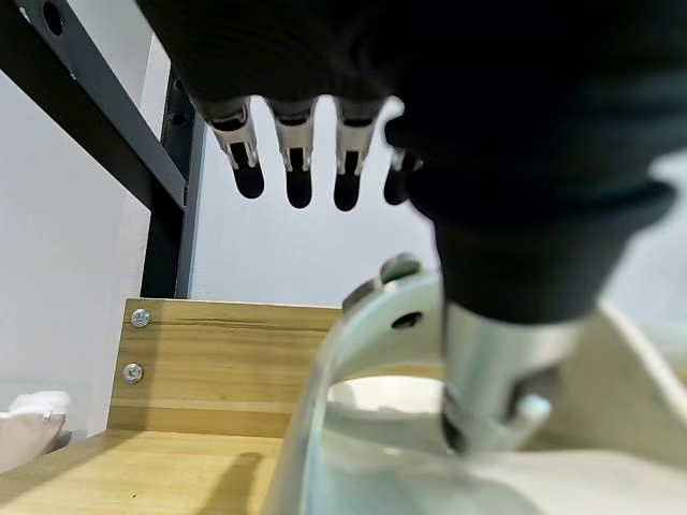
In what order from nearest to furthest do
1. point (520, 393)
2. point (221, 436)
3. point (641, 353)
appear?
point (520, 393) < point (641, 353) < point (221, 436)

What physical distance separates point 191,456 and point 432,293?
0.102 meters

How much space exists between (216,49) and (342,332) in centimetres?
7.6

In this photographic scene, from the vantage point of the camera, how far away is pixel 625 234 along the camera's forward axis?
0.048m

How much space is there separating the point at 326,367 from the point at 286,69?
7.8 cm

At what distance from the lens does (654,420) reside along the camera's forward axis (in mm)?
104

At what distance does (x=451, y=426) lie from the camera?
91mm

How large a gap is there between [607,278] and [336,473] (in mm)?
72

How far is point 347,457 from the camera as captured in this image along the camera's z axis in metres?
0.090

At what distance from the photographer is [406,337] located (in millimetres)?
114

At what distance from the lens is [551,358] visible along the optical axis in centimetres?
7.1

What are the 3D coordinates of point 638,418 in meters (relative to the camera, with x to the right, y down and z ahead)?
(0.089, 0.044, 0.104)

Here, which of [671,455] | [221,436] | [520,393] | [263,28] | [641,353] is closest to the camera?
[263,28]

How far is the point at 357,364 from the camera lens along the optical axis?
0.114 meters

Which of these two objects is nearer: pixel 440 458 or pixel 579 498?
pixel 579 498

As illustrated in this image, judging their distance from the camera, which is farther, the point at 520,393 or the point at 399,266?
the point at 399,266

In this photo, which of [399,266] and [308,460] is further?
[399,266]

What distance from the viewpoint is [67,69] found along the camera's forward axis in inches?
4.11

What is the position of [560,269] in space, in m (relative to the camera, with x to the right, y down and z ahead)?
(0.026, -0.001, 0.042)

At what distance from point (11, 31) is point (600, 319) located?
0.204 meters

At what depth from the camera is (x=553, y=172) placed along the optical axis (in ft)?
0.112

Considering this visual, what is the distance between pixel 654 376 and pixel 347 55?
0.448 feet

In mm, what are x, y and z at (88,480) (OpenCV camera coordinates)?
(-77, 60, 99)
